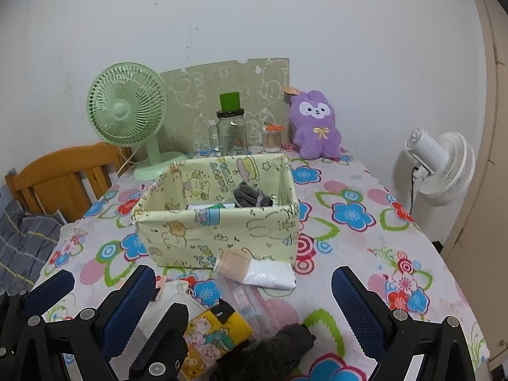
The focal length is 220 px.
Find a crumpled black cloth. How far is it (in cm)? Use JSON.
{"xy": [263, 360], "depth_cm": 14.3}
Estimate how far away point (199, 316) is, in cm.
17.9
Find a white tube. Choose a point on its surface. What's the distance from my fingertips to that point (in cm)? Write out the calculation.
Where the fingertips would meet: at (244, 266), depth ≈ 12.9 cm
White tube: at (255, 270), depth ≈ 23.9 cm
Forward = object depth − fingertip depth = 23.9 − 12.9 = 11.0 cm
Right of the fingertips ≈ 1.3 cm
Down from the fingertips ≈ 3.6 cm
Straight-line distance = √(forward² + right² + down²) = √(11.0² + 1.3² + 3.6²) = 11.6 cm
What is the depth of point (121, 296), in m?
0.077
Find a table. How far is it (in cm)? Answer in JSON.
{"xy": [422, 247], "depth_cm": 25.4}
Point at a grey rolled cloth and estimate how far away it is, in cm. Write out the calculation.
Position in the image: (252, 197)
Edges: (233, 194), (266, 194)
Apparent size = 266 − 233 = 33 px
Actual size ≈ 5.0 cm
Distance from the camera = focal length × actual size ÷ apparent size = 220 × 5.0 ÷ 33 = 33.3 cm
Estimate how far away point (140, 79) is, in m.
0.384
